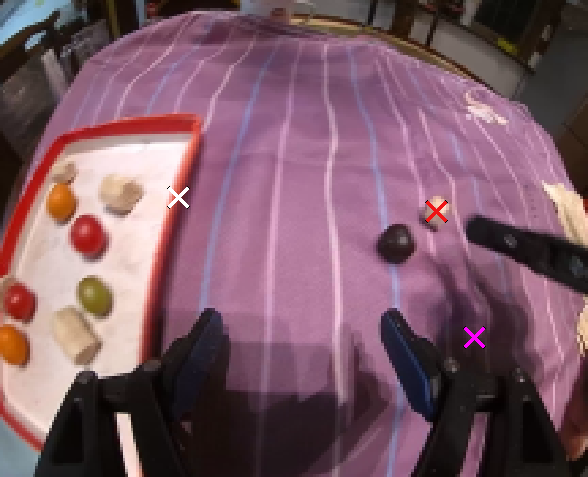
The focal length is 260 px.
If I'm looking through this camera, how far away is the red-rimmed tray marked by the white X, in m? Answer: 0.161
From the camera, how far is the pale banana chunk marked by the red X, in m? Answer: 0.186
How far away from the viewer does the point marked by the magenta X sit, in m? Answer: 0.152
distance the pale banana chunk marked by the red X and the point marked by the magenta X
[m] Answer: 0.107
